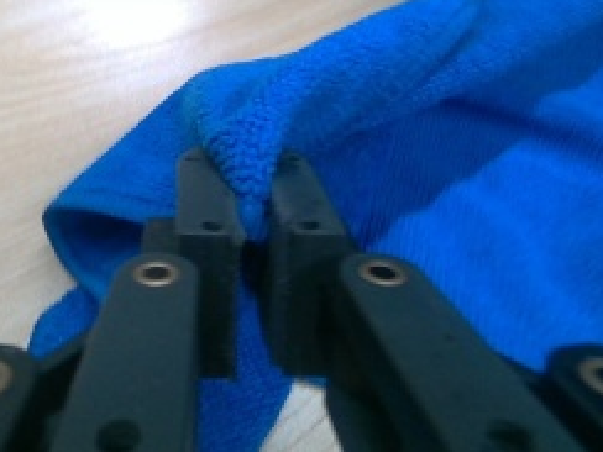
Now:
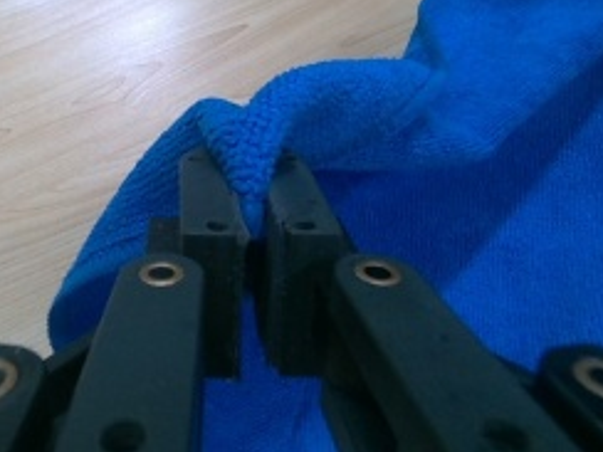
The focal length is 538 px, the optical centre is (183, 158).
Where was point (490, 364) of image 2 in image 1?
on the gripper
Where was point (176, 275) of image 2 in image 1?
on the gripper
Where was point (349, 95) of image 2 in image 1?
moved
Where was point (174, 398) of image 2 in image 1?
on the gripper
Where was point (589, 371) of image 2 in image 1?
on the gripper
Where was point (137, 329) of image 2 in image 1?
on the gripper
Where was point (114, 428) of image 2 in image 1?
on the gripper
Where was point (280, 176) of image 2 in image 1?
on the gripper
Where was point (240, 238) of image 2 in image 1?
on the gripper
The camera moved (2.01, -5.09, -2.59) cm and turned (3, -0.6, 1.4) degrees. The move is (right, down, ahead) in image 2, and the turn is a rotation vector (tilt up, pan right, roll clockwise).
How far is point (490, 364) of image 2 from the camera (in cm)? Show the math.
In image 1: it moves with the camera, so can't triangulate
Depth by eye ≈ 5.4 cm
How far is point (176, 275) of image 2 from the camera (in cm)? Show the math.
In image 1: it moves with the camera, so can't triangulate
Depth by eye ≈ 7.2 cm
